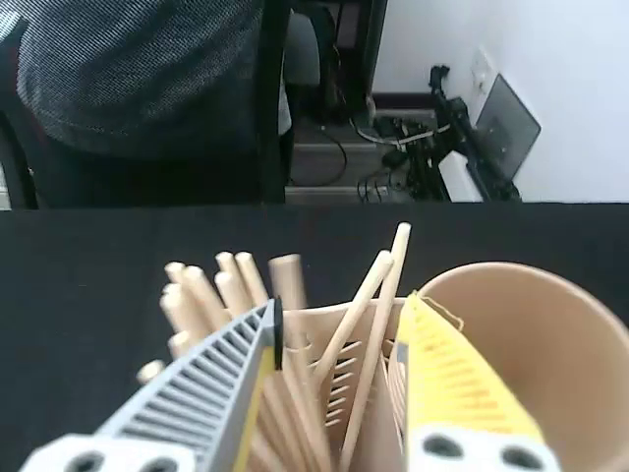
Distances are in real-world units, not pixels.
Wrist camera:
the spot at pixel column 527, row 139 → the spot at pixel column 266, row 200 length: 0.716 m
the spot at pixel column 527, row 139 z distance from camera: 1.067 m
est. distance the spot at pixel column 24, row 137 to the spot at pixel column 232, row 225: 0.359 m
